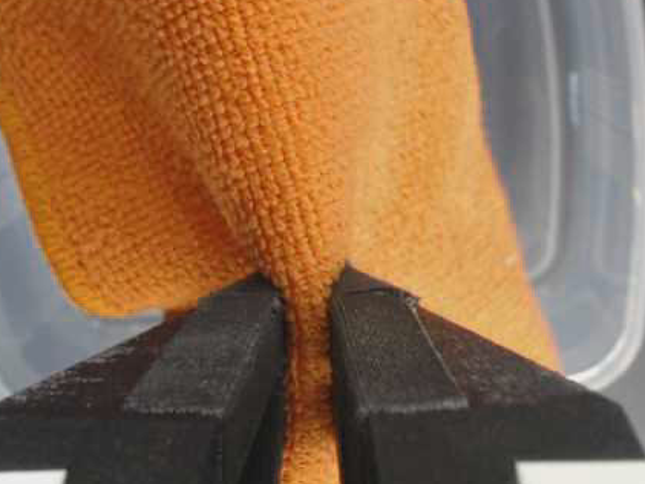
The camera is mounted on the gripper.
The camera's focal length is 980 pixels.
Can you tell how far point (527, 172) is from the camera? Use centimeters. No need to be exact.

35 centimeters from the camera.

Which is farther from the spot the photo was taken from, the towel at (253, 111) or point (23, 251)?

Point (23, 251) is further.

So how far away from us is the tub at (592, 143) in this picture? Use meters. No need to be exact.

Estimated at 0.34 meters.

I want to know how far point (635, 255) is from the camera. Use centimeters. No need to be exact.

34 centimeters or so.

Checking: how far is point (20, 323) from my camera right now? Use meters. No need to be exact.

The depth is 0.37 meters.

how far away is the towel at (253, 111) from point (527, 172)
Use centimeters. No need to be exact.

22 centimeters

